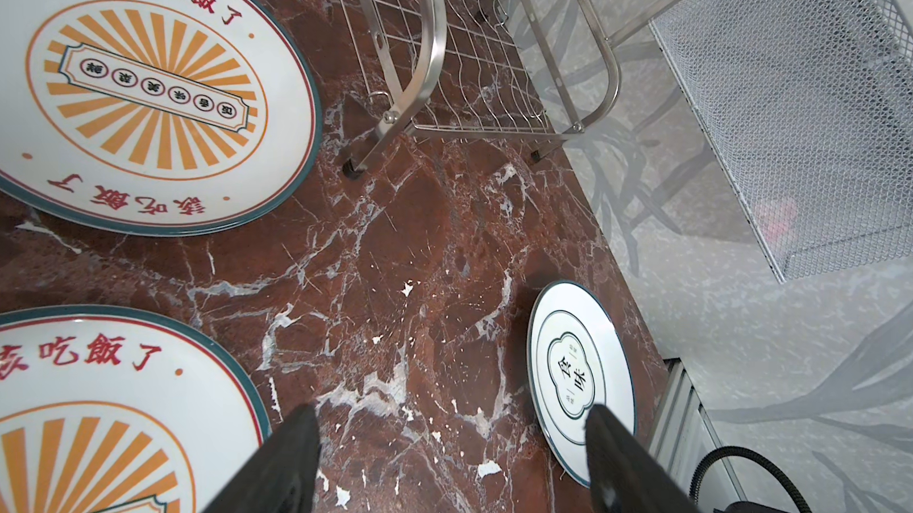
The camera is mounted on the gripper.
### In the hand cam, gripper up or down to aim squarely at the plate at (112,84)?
up

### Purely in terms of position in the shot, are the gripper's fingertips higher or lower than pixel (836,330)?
lower

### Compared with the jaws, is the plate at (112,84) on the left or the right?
left

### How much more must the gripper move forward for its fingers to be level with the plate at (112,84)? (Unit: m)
0.19 m

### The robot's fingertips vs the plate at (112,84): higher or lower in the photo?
lower

